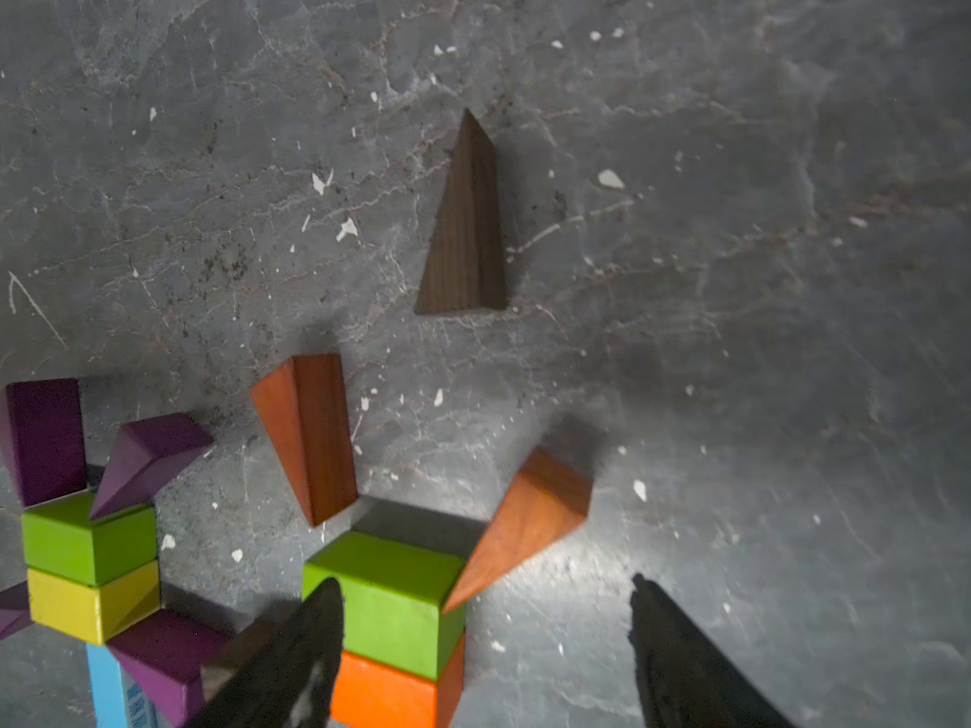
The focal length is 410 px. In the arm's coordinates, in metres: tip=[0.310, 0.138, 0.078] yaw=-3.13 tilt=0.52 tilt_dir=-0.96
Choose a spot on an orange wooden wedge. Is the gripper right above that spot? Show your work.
Orange wooden wedge: at (524, 523)
Spot straight below the gripper: (533, 526)
Offset right in the image ≈ -0.004 m
Offset up in the image ≈ 0.000 m
Image right, in the arm's axes = (cos(yaw), sin(yaw)) = (cos(-3.13), sin(-3.13)) = (-1.000, -0.012)
Image up, in the arm's axes = (-sin(yaw), cos(yaw)) = (0.012, -1.000)
Move = offset right * image right + offset up * image up = -0.004 * (-1.000, -0.012) + 0.000 * (0.012, -1.000) = (0.004, 0.000) m
New position = tip + move = (0.310, 0.138) + (0.004, 0.000) = (0.314, 0.138) m
Length of the move = sqrt(0.004^2 + 0.000^2) = 0.004 m
Lined up (within 0.02 m)? 0.004 < 0.02, so yes
